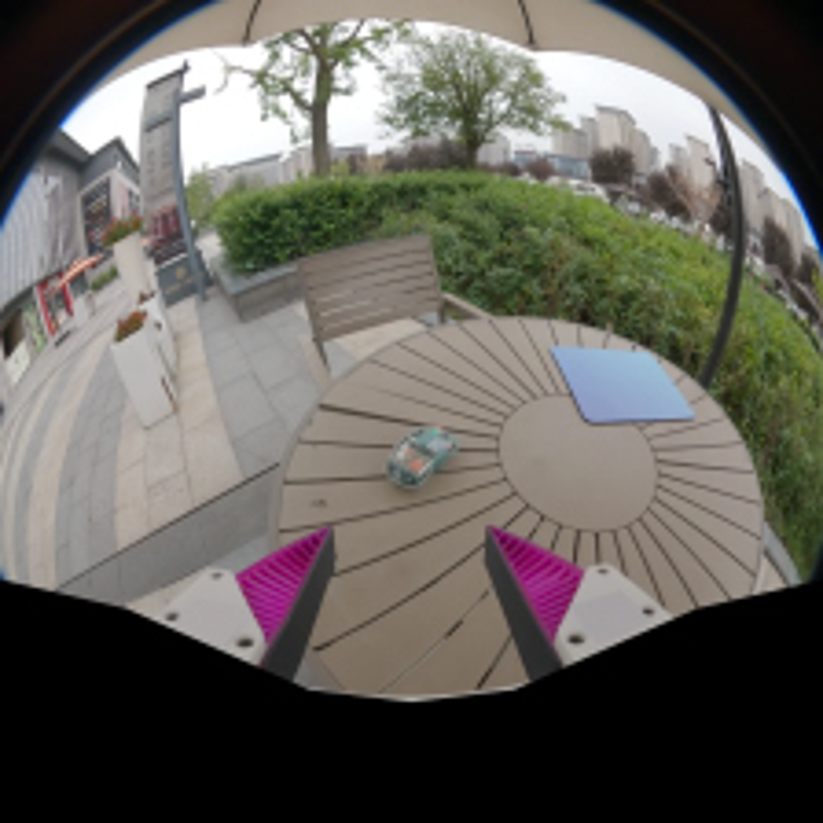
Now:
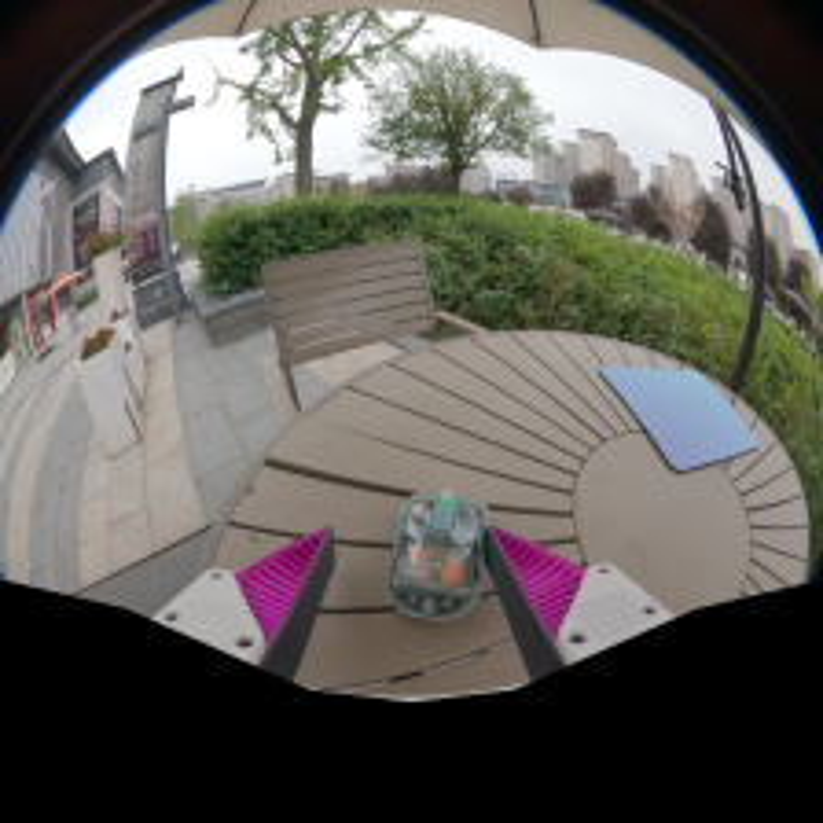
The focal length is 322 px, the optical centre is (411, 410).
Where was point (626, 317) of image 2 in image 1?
[625, 297]
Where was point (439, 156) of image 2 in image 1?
[454, 132]
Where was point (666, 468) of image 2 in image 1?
[581, 421]
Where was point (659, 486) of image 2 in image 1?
[570, 430]
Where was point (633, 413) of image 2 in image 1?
[566, 381]
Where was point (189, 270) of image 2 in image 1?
[209, 247]
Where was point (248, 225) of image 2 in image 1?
[270, 208]
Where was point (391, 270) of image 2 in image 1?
[404, 260]
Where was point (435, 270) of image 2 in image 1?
[450, 248]
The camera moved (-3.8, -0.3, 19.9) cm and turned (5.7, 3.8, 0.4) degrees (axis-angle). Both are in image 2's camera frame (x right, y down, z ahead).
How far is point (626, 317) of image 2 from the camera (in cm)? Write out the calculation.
Same point in image 1: (625, 297)
Lens distortion: too large to triangulate
Depth ≈ 138.0 cm
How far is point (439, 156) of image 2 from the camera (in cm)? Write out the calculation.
Same point in image 1: (454, 132)
Lens distortion: too large to triangulate
Depth ≈ 457.3 cm
